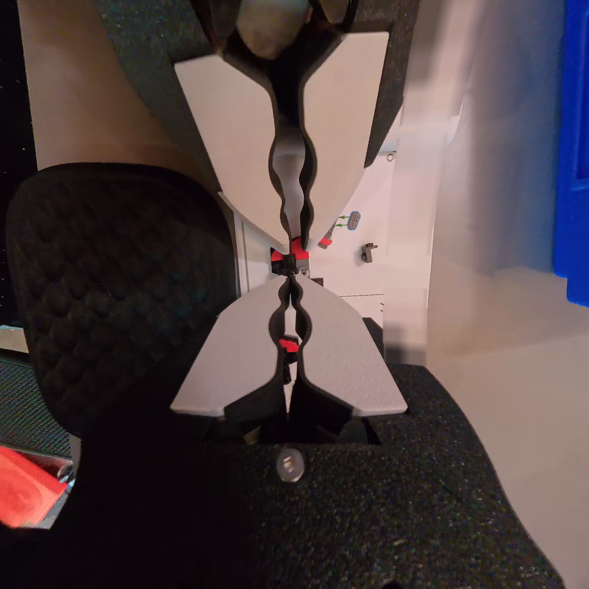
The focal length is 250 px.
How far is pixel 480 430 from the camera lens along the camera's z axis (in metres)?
0.196

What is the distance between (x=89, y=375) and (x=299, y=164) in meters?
0.184

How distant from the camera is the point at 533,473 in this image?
8.13 inches

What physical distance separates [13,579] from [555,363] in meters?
0.362

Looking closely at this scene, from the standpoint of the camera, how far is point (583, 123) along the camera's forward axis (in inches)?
4.73

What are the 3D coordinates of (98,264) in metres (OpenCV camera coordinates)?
(-0.112, -0.017, 0.141)

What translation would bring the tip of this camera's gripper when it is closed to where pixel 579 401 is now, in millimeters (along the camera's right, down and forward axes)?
(222, 93, 47)

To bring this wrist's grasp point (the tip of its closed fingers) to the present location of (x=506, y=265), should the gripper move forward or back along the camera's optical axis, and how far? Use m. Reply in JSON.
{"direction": "forward", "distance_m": 0.022}

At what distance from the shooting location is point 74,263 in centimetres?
14.0

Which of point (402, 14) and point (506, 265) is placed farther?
point (506, 265)

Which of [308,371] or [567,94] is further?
[567,94]

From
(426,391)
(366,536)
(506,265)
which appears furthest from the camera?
(506,265)

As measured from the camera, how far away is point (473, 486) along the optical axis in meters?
0.050

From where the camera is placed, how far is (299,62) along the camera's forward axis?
3.34 inches

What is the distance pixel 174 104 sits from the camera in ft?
0.256

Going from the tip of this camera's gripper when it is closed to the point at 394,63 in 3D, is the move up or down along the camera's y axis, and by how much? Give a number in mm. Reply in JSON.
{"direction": "up", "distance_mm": 64}

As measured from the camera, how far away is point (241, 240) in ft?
0.513

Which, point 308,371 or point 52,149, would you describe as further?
point 52,149

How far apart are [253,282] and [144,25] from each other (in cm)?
11.7

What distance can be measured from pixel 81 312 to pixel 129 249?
49 mm

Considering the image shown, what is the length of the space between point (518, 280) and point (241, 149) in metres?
0.194

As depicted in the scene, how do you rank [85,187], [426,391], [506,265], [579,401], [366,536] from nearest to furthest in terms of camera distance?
[366,536] < [426,391] < [85,187] < [506,265] < [579,401]

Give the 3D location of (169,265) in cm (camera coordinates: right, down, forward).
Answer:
(-7.2, -1.7, 14.2)

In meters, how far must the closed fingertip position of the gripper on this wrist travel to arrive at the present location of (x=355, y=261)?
0.047

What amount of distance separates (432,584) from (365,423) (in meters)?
0.028

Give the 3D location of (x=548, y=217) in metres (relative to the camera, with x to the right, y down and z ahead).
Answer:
(0.163, -0.050, 0.159)

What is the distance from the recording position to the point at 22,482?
0.933 metres
